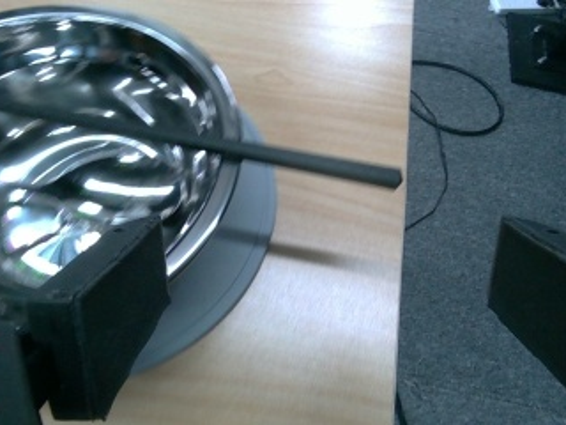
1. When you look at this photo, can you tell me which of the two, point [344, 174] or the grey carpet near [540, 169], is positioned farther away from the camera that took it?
The grey carpet near [540, 169].
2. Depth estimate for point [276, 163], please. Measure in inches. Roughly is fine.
~5 inches.
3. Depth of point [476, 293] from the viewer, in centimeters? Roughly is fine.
~83 centimeters.
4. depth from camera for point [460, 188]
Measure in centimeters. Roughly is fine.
~94 centimeters.
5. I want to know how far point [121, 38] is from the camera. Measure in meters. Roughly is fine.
~0.16 meters.
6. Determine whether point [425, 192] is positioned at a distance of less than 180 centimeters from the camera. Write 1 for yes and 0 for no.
1
